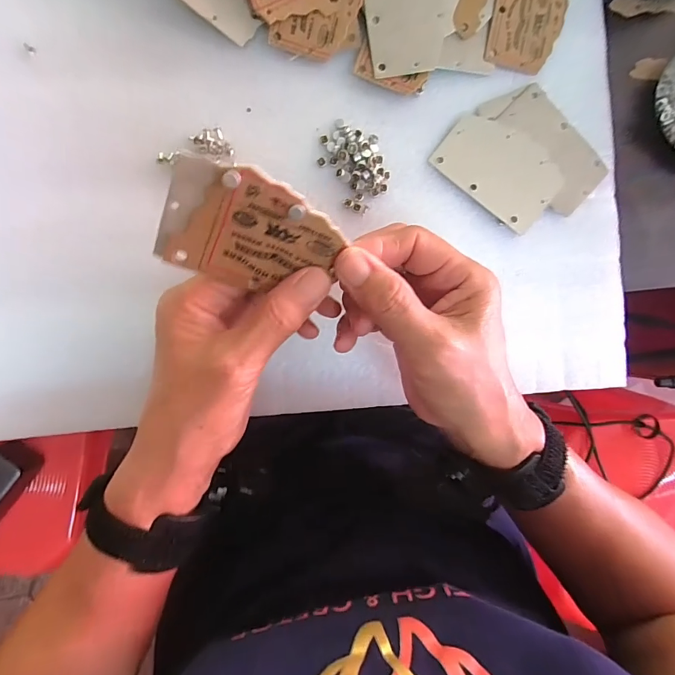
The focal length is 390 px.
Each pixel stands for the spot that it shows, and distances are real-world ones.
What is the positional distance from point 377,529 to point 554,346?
18.3 cm

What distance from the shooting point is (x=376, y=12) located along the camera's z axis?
260 millimetres

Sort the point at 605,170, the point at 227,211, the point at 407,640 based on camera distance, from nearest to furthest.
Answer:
the point at 227,211 < the point at 407,640 < the point at 605,170

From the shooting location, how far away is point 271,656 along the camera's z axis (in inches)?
7.19

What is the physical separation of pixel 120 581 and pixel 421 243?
0.781ft

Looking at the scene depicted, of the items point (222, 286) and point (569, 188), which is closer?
point (222, 286)

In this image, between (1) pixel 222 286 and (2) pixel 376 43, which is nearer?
(1) pixel 222 286

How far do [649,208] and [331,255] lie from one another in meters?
0.289

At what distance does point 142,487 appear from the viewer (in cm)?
19.3

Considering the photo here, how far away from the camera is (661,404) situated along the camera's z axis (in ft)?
2.145

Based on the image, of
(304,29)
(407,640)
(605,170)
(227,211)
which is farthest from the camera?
(605,170)

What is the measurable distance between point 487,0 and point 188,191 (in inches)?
10.51

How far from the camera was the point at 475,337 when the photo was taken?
185mm

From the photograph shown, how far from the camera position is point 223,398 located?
0.180m

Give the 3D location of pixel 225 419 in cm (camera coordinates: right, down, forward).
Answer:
(-5.5, 4.0, 19.0)

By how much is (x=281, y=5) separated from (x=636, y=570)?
417 millimetres

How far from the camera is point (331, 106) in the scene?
0.872 feet

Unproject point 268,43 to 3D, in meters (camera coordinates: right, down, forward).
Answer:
(-0.047, -0.199, 0.260)

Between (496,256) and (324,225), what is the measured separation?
160 mm

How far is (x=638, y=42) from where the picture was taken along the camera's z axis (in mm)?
312

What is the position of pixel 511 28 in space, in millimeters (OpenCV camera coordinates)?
(124, -221, 278)

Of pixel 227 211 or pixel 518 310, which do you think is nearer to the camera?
pixel 227 211

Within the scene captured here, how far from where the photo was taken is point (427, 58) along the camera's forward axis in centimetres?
26.3
